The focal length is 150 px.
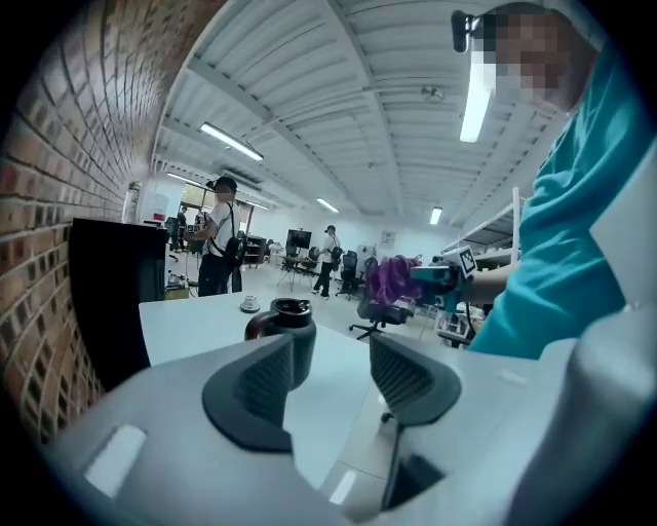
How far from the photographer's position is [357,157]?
2621 mm

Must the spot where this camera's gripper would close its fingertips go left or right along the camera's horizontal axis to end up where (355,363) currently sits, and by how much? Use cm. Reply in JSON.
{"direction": "right", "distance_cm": 7.3}

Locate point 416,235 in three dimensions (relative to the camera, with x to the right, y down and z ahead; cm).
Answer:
(264.3, -74.3, 445.0)

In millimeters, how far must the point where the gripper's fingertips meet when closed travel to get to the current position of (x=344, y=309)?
3197

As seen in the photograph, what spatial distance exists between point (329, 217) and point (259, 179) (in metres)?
2.642

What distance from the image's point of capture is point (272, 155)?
2.955 m

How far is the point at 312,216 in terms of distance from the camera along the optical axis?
5532mm

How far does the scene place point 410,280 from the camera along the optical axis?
0.315 metres

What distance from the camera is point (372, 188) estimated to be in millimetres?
3759

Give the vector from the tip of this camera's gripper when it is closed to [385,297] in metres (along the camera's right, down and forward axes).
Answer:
(0.106, 0.027, 0.203)

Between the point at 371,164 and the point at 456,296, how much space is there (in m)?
3.174

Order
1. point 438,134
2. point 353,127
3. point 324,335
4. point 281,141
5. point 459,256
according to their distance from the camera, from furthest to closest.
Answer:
1. point 281,141
2. point 353,127
3. point 438,134
4. point 324,335
5. point 459,256

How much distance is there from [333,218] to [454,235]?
402.1 cm

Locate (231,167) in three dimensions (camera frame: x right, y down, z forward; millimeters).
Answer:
(-2895, -2656, 3638)

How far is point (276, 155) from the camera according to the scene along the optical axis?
2.942 m

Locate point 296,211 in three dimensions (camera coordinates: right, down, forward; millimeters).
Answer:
(-1343, -1845, 5656)

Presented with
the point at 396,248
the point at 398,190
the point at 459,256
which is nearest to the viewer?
the point at 459,256

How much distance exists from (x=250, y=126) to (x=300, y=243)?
371.7 cm

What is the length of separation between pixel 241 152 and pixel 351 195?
3.193 m

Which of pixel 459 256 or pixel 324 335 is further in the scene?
pixel 324 335

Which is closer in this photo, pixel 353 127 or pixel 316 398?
pixel 316 398

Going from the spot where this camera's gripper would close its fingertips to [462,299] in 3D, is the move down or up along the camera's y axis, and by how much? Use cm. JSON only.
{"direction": "down", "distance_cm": 4.3}

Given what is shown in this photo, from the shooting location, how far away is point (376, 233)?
484.3 centimetres

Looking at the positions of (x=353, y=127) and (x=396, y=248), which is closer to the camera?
(x=353, y=127)

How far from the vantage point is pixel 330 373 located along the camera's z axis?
40.0cm

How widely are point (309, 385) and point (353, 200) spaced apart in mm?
4906

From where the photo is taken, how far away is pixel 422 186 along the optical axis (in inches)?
117.83
